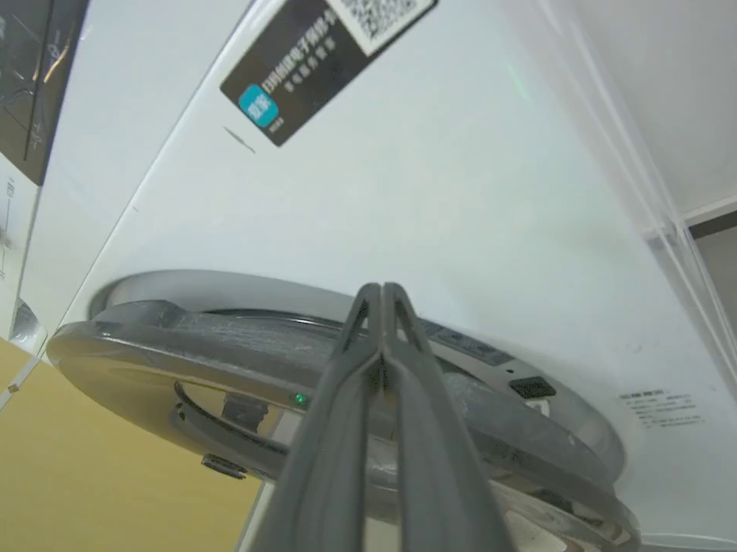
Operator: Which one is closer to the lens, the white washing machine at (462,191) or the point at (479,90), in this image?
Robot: point at (479,90)
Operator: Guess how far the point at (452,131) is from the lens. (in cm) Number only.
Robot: 11.3
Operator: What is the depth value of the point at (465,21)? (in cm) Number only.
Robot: 9.1
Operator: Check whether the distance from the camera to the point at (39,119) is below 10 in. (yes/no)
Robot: yes
